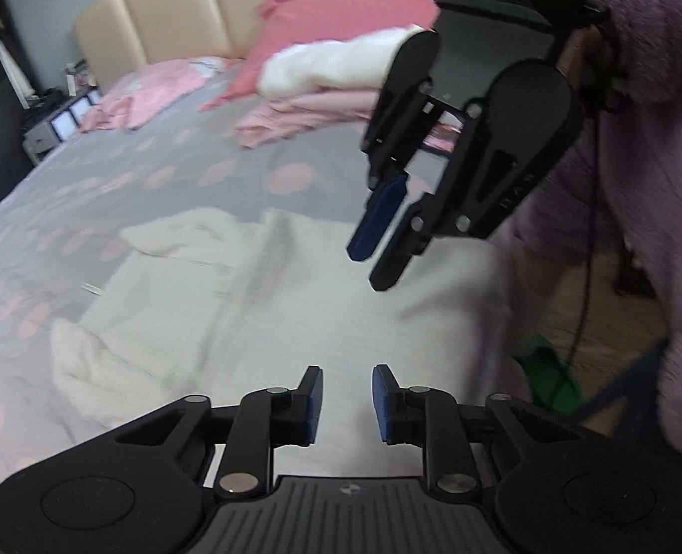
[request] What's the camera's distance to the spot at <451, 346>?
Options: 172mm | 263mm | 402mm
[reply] 263mm
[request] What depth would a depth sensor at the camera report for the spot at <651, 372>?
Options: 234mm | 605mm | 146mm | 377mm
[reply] 234mm
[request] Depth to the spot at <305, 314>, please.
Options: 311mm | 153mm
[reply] 311mm
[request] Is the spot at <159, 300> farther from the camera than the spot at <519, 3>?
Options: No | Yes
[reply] Yes
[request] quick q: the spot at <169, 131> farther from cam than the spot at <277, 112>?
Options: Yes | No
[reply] Yes
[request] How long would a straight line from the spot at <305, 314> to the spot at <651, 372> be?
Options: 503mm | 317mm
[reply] 317mm
